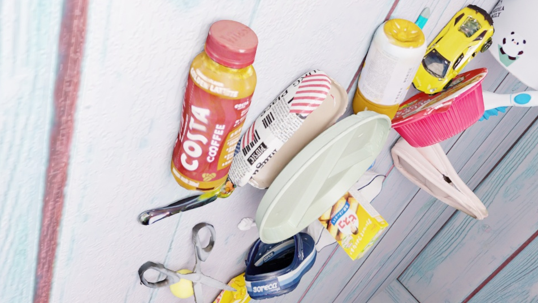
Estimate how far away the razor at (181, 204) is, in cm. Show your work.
Opposite edges: (139, 222), (235, 185)
Physical span parallel to the image plane: about 12.0 cm
Span in pixels = sqrt((235 - 139)^2 + (222 - 185)^2) = 103 px
Focal length: about 520 px
Depth = focal length * physical span / span in pixels = 520 * 12.0 / 103 = 60.6 cm
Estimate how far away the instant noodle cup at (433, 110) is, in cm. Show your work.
Opposite edges: (391, 127), (481, 86)
Physical span parallel to the image plane: about 16.1 cm
Span in pixels = sqrt((481 - 391)^2 + (127 - 86)^2) = 99 px
Depth = focal length * physical span / span in pixels = 520 * 16.1 / 99 = 84.6 cm
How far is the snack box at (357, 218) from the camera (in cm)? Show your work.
Opposite edges: (334, 204), (372, 245)
Physical span parallel to the image plane: about 9.9 cm
Span in pixels = sqrt((372 - 334)^2 + (245 - 204)^2) = 56 px
Depth = focal length * physical span / span in pixels = 520 * 9.9 / 56 = 91.9 cm
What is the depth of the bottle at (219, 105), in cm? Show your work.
Opposite edges: (232, 20), (198, 191)
Physical span parallel to the image plane: about 15.8 cm
Span in pixels = sqrt((232 - 198)^2 + (191 - 20)^2) = 174 px
Depth = focal length * physical span / span in pixels = 520 * 15.8 / 174 = 47.2 cm
